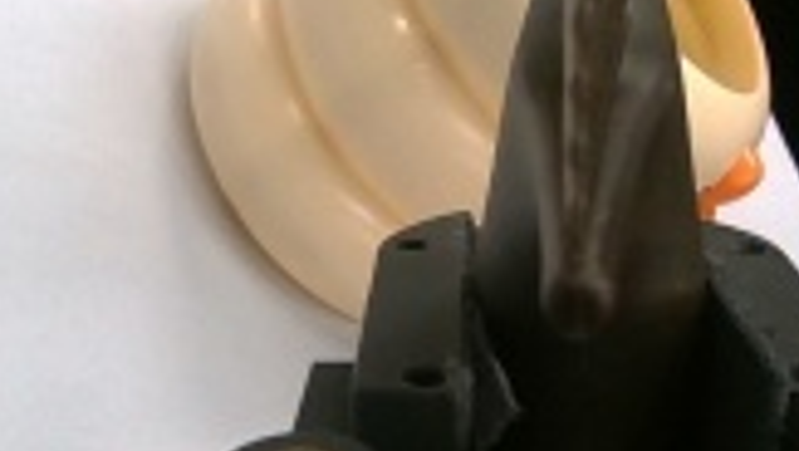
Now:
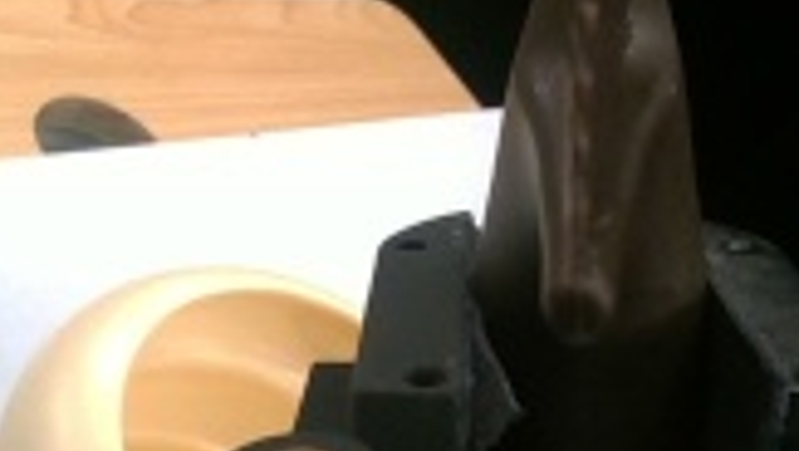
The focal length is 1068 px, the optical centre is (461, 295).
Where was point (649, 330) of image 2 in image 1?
on the gripper
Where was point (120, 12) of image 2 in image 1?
out of view
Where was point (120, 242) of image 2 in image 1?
out of view
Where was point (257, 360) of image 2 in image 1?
out of view
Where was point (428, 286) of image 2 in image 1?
on the gripper
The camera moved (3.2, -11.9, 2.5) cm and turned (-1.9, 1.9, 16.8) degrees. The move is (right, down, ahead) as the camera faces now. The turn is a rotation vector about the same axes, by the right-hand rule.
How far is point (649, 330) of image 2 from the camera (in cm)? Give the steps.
Same point in image 1: it moves with the camera, so can't triangulate
Estimated depth ~ 8.7 cm
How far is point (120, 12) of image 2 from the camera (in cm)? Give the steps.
Same point in image 1: out of view, so can't triangulate
Estimated depth ~ 44.9 cm
